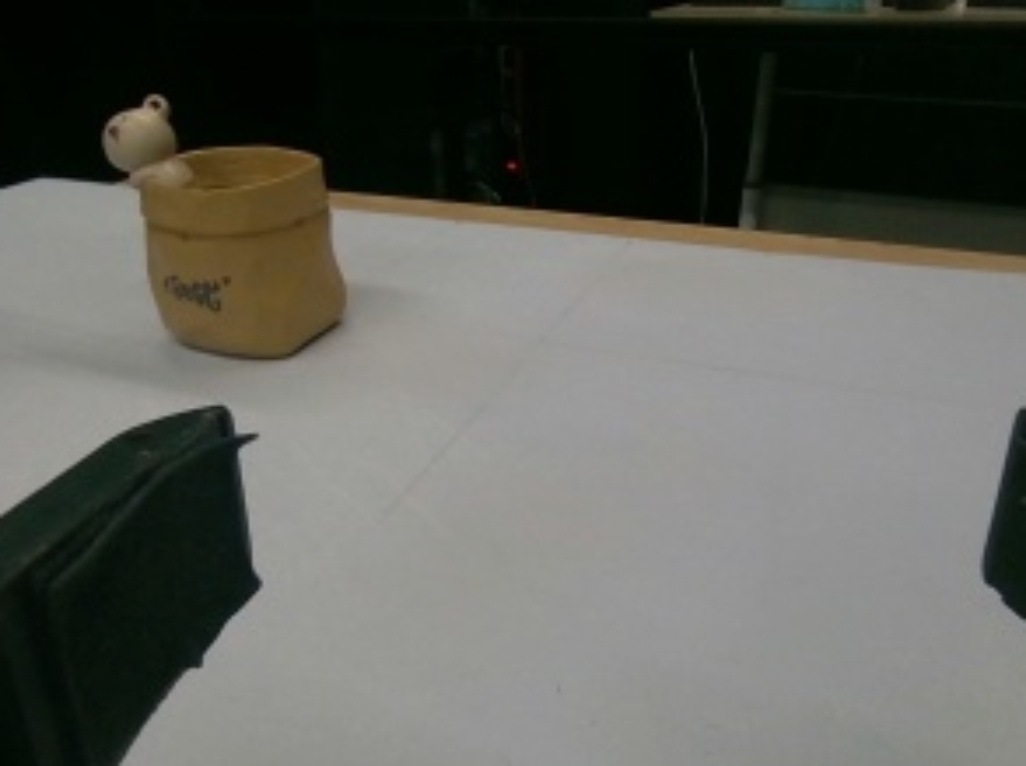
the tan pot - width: 0.078 m
